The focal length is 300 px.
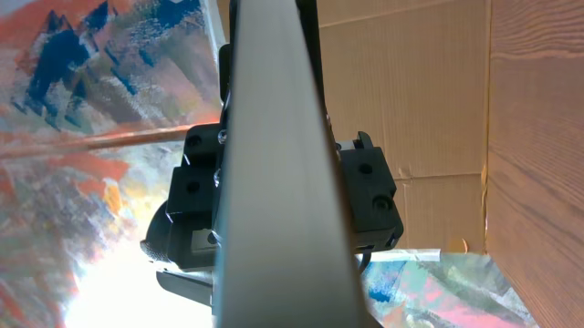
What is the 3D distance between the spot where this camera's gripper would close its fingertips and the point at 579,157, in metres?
0.462

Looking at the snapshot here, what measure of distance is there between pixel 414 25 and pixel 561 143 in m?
0.374

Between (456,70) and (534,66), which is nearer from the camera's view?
(534,66)

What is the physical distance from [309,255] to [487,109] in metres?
0.734

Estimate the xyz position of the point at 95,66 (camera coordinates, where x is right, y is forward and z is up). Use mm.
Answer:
(-568, 860, 283)

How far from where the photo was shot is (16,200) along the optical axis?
1.094 meters

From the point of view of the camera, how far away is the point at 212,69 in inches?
30.70

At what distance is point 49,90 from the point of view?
36.33 inches

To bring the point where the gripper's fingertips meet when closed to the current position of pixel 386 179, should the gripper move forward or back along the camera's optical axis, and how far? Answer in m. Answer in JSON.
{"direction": "forward", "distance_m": 0.035}

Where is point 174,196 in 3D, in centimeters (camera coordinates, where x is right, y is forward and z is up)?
(-4.9, 12.8, -1.5)

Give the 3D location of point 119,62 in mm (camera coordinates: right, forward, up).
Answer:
(-485, 838, 286)

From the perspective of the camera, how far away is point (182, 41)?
2.550 feet

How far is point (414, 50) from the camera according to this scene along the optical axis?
2.141 feet

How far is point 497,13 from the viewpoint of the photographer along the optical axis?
0.561m

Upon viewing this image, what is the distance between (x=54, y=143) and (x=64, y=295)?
647mm

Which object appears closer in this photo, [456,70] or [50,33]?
[456,70]

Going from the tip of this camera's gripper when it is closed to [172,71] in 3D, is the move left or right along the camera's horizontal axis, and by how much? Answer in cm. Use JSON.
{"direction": "left", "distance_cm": 32.0}

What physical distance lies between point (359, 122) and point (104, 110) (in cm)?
75.8

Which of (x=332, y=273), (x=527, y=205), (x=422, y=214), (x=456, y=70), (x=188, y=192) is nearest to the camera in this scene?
(x=332, y=273)

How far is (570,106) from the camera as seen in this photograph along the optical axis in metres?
0.379

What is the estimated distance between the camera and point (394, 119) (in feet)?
2.317

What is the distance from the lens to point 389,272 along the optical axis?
0.831m

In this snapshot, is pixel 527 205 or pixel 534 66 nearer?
pixel 534 66

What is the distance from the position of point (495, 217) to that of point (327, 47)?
0.537m

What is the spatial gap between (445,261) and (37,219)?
1393 millimetres

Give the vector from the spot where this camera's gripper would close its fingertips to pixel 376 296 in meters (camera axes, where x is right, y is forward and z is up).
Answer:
(0.256, 0.770, -0.360)

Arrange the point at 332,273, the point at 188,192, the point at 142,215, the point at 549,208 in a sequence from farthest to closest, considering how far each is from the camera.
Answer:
the point at 142,215
the point at 549,208
the point at 188,192
the point at 332,273
